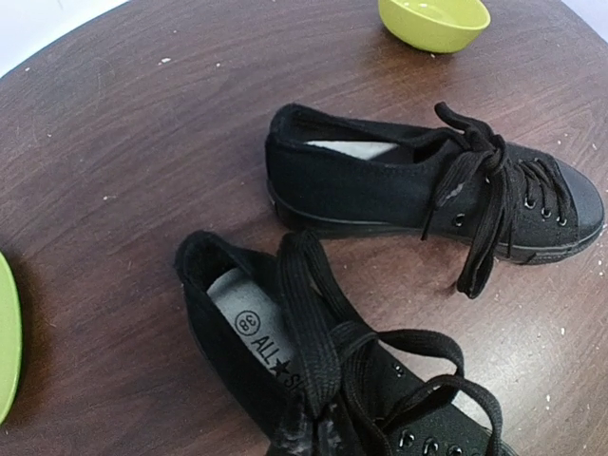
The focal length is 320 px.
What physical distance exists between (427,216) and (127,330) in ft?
0.600

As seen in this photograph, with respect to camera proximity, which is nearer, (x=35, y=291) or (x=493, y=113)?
(x=35, y=291)

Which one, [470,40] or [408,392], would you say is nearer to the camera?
[408,392]

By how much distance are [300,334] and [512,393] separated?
0.176 metres

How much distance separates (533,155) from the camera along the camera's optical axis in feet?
0.617

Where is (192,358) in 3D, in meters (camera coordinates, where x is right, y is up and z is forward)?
(-0.068, -0.069, 0.165)

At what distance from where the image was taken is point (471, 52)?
0.889ft

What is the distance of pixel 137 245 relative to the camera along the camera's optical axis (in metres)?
0.185

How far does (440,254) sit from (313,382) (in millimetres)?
146

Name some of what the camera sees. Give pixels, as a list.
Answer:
- wide flat black lace (306, 323)
- green bowl (432, 19)
- green plate (6, 332)

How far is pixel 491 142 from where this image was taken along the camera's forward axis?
0.459ft

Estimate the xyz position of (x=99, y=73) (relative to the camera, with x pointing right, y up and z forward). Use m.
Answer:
(-0.208, 0.160, 0.236)

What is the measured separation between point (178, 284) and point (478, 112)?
0.271 metres

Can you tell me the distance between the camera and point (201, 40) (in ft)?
0.827

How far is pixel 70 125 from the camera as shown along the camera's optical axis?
215mm

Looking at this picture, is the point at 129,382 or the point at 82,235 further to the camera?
the point at 82,235

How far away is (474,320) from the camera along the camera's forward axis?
181 millimetres

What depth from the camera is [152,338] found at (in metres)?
0.167
